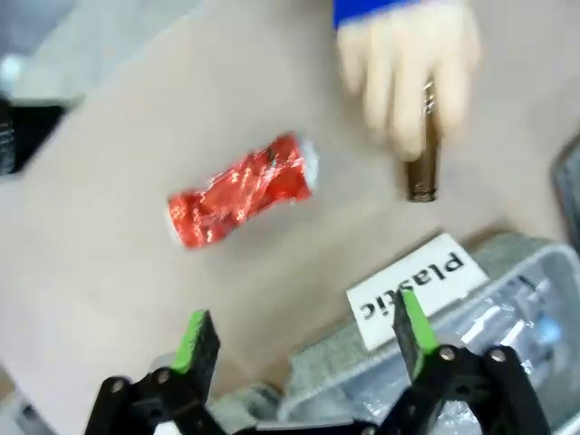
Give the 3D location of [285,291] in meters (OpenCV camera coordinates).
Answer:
(-0.004, 0.066, 0.309)

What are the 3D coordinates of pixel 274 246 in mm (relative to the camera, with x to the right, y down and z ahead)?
(-15, 22, 303)

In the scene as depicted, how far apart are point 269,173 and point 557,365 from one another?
15.36 inches

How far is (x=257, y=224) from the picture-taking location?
30.0 cm

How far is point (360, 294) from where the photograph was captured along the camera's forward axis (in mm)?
288

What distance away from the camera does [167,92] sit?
0.927 ft

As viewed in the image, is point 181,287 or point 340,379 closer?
point 340,379

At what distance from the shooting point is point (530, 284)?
0.280m

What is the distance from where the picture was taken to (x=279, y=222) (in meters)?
0.299

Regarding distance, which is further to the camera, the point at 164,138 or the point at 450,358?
the point at 164,138

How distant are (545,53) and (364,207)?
28.5cm

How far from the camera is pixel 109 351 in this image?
33.3cm

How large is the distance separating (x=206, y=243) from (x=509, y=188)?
298 mm

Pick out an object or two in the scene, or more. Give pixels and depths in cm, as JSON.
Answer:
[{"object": "red can", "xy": [242, 192], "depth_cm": 25.6}]

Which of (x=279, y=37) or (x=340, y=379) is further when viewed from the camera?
(x=279, y=37)

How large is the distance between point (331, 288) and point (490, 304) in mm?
172

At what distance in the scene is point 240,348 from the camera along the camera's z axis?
32.2cm

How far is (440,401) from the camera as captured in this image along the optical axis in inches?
3.05
